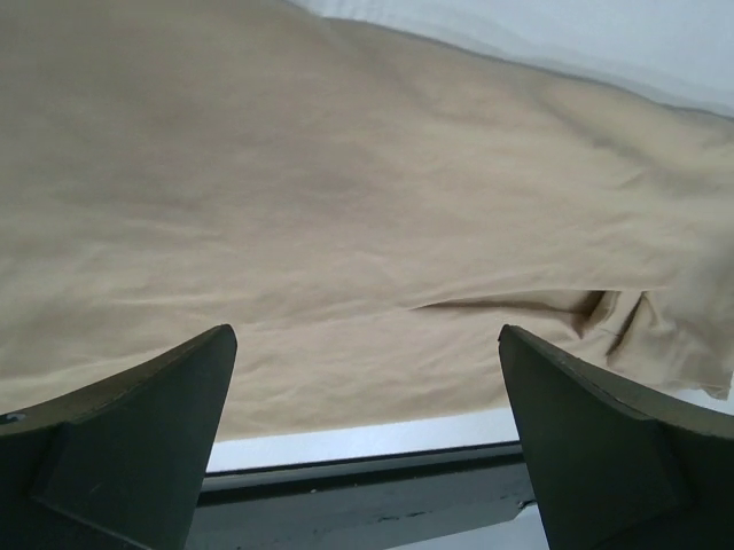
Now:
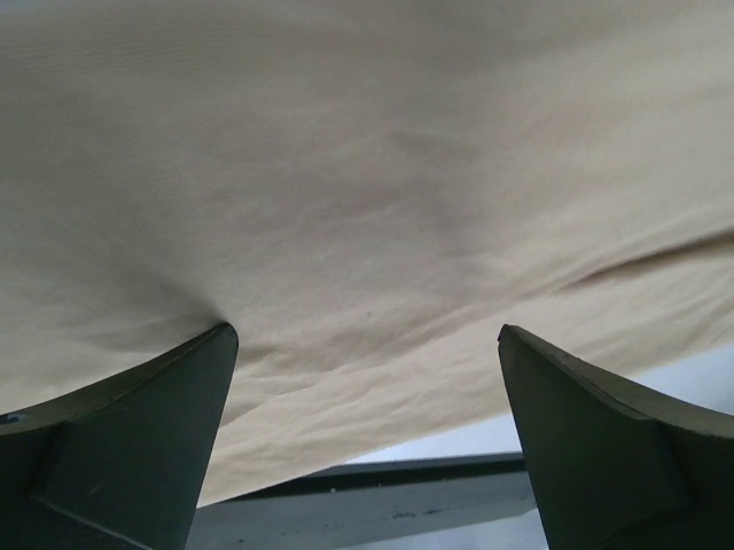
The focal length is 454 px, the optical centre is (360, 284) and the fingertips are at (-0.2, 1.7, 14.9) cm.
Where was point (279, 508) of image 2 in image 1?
[267, 511]
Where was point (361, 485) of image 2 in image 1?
[339, 485]
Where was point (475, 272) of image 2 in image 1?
[372, 272]
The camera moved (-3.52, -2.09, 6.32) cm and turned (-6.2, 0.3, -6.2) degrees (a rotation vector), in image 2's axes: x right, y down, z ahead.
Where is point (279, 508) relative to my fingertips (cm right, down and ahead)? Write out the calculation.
Same point in image 1: (267, 511)
Lens distortion: small
With the camera's turn undone = (267, 511) rotated by (6.2, -0.3, 6.2) degrees = (248, 442)
Disparity in y = 442 - 508 = -66 px
Pixels from centre = 442 - 284 = 158 px
Depth = (focal length × move down - pixels from centre × move ahead) / disparity = (454 × (-2.09) - 158 × 6.32) / (-66) = (-948.86 - 998.56) / (-66) = -1947.42 / (-66) = 29.5 cm
Right of the camera = (x - centre x) × depth / focal length = (279 - 360) × 29.5 / 454 = -5.3 cm
Down from the camera = (y - centre y) × depth / focal length = (508 - 284) × 29.5 / 454 = 14.6 cm
Offset = (right, down, depth) - fingertips = (-5.3, 14.6, 29.5) - (-0.2, 1.7, 14.9) = (-5.1, 12.9, 14.6) cm
Between the fingers? no
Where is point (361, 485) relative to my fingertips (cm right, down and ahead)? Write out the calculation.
Same point in image 1: (339, 485)
Lens distortion: small
With the camera's turn undone = (339, 485) rotated by (6.2, -0.3, 6.2) degrees = (319, 425)
Disparity in y = 425 - 485 = -60 px
Pixels from centre = 425 - 284 = 141 px
Depth = (focal length × move down - pixels from centre × move ahead) / disparity = (454 × (-2.09) - 141 × 6.32) / (-60) = (-948.86 - 891.12) / (-60) = -1839.98 / (-60) = 30.7 cm
Right of the camera = (x - centre x) × depth / focal length = (361 - 360) × 30.7 / 454 = 0.1 cm
Down from the camera = (y - centre y) × depth / focal length = (485 - 284) × 30.7 / 454 = 13.6 cm
Offset = (right, down, depth) - fingertips = (0.1, 13.6, 30.7) - (-0.2, 1.7, 14.9) = (0.3, 11.9, 15.8) cm
Between the fingers? no
